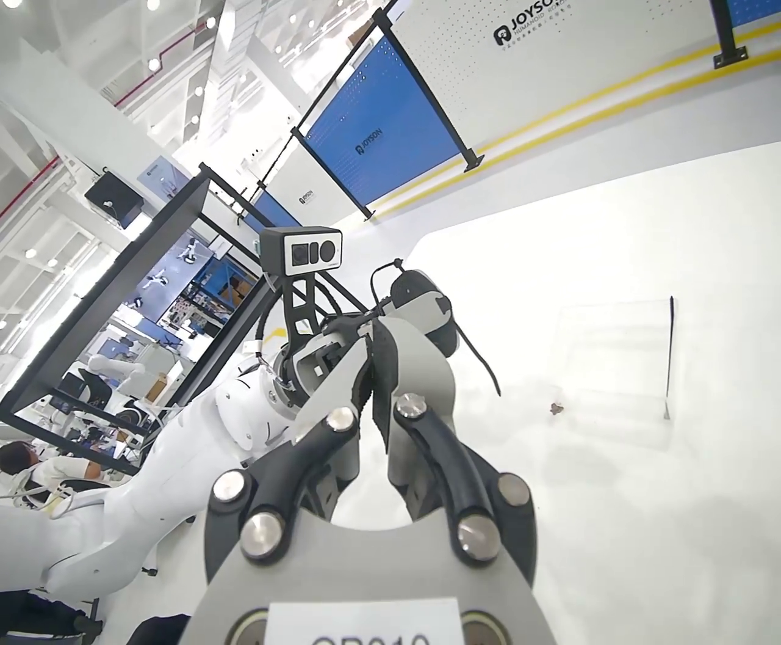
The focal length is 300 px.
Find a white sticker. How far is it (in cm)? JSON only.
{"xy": [432, 621], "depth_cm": 4.7}
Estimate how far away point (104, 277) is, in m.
0.641
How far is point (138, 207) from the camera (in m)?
2.366
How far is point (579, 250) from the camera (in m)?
0.380
